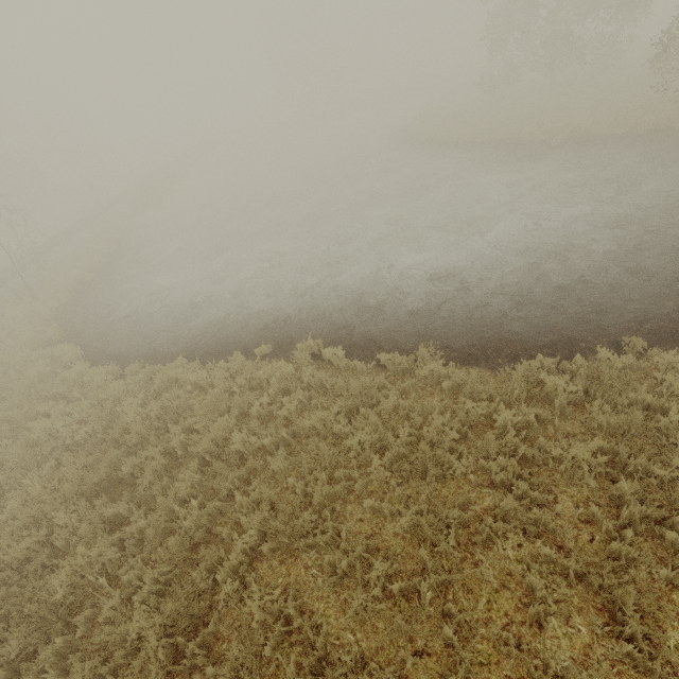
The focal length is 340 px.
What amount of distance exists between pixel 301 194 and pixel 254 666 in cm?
2108

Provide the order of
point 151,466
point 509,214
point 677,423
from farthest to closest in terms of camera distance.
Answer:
point 509,214 → point 151,466 → point 677,423

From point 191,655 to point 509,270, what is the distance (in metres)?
9.78

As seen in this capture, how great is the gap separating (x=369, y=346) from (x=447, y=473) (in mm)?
3665

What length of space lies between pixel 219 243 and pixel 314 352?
11673mm

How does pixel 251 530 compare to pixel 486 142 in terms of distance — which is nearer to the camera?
pixel 251 530

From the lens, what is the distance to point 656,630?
3404 mm

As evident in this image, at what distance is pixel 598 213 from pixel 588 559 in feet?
33.6

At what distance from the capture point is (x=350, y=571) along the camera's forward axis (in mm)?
4434

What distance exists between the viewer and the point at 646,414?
16.7 feet

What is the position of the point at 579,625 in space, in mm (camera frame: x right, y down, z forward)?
(2522, 3000, 3562)

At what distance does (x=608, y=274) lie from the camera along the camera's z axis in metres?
7.88

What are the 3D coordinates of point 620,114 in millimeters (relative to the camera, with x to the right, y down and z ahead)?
(12663, -10174, 15320)

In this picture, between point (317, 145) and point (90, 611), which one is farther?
point (317, 145)

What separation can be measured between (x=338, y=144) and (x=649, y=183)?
26492 mm

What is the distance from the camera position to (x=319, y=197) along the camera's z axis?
62.8 feet

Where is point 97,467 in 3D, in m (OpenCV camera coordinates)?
(-4.61, 2.43, 6.46)

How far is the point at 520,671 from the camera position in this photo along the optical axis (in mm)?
3418

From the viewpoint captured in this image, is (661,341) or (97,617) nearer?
(97,617)

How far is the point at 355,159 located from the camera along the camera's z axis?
2450cm

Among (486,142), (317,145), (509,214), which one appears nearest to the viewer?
(509,214)
